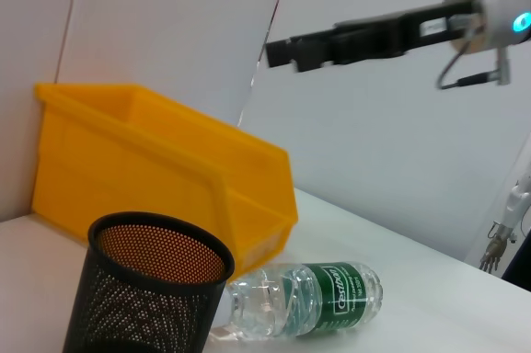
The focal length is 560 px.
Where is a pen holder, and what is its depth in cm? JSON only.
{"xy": [139, 332], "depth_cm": 30.1}
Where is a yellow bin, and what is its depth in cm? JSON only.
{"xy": [165, 156], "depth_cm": 43.9}
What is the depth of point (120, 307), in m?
0.295
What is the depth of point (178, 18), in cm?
60.6
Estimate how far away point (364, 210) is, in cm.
86.2
